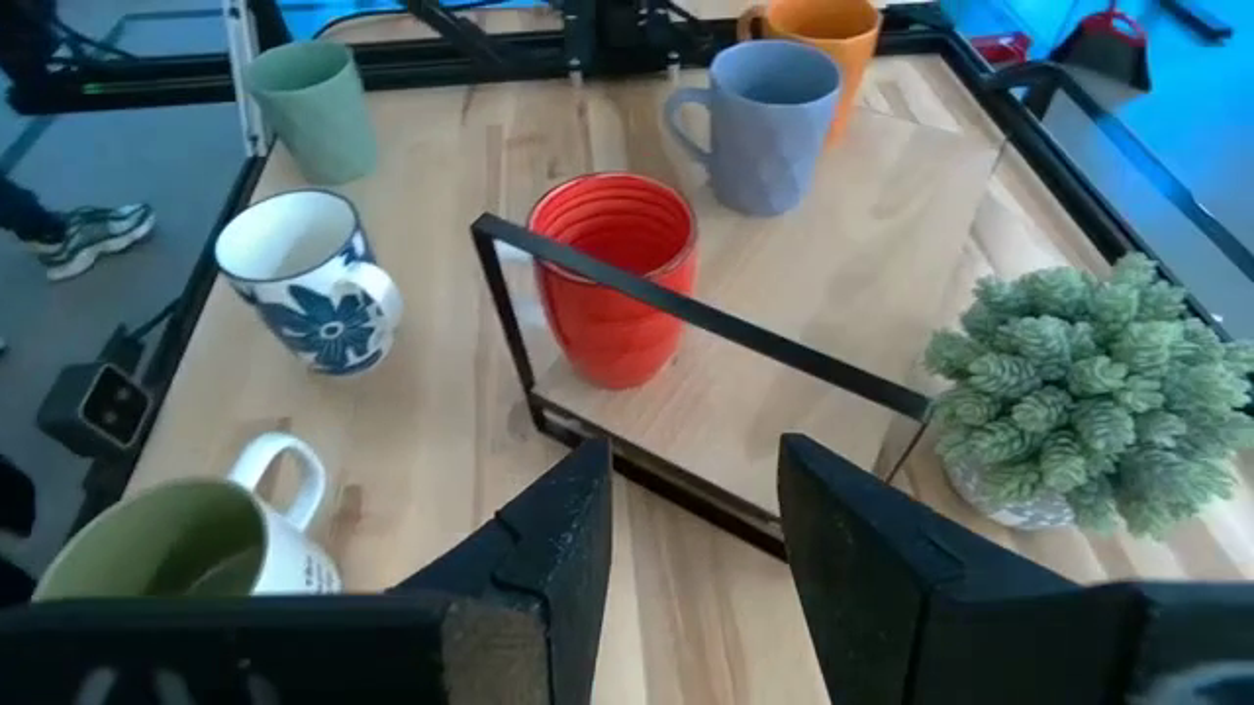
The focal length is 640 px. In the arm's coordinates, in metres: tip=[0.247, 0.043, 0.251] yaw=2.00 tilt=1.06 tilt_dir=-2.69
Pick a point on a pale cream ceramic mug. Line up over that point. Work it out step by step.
Pale cream ceramic mug: at (189, 539)
Going straight down, the gripper lands: below the image
Error right in the image ≈ -0.253 m
Error up in the image ≈ 0.079 m
Image right, in the arm's axes = (cos(yaw), sin(yaw)) = (cos(2.00), sin(2.00)) = (-0.416, 0.909)
Image up, in the arm's axes = (-sin(yaw), cos(yaw)) = (-0.909, -0.416)
Move = error right · image right + error up · image up = -0.253 · (-0.416, 0.909) + 0.079 · (-0.909, -0.416) = (0.033, -0.263) m
Goal = tip + move = (0.247, 0.043) + (0.033, -0.263) = (0.280, -0.220) m
Length of the move = √(0.033² + (-0.263)²) = 0.265 m
Lined up before the move (within 0.02 m)? 0.265 ≥ 0.02, so no
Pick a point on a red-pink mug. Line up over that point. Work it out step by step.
Red-pink mug: at (612, 214)
Going straight down, the gripper lands: below the image
Error right in the image ≈ -0.031 m
Error up in the image ≈ 0.230 m
Image right, in the arm's axes = (cos(yaw), sin(yaw)) = (cos(2.00), sin(2.00)) = (-0.416, 0.909)
Image up, in the arm's axes = (-sin(yaw), cos(yaw)) = (-0.909, -0.416)
Move = error right · image right + error up · image up = -0.031 · (-0.416, 0.909) + 0.230 · (-0.909, -0.416) = (-0.196, -0.124) m
Goal = tip + move = (0.247, 0.043) + (-0.196, -0.124) = (0.051, -0.081) m
Length of the move = √((-0.196)² + (-0.124)²) = 0.232 m
Lined up before the move (within 0.02 m)? 0.232 ≥ 0.02, so no
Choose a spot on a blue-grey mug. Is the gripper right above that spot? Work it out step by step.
Blue-grey mug: at (769, 177)
Going straight down, the gripper lands: below the image
Error right in the image ≈ 0.072 m
Error up in the image ≈ 0.326 m
Image right, in the arm's axes = (cos(yaw), sin(yaw)) = (cos(2.00), sin(2.00)) = (-0.416, 0.909)
Image up, in the arm's axes = (-sin(yaw), cos(yaw)) = (-0.909, -0.416)
Move = error right · image right + error up · image up = 0.072 · (-0.416, 0.909) + 0.326 · (-0.909, -0.416) = (-0.326, -0.070) m
Goal = tip + move = (0.247, 0.043) + (-0.326, -0.070) = (-0.079, -0.027) m
Length of the move = √((-0.326)² + (-0.070)²) = 0.333 m
Lined up (within 0.02 m)? 0.333 ≥ 0.02, so no
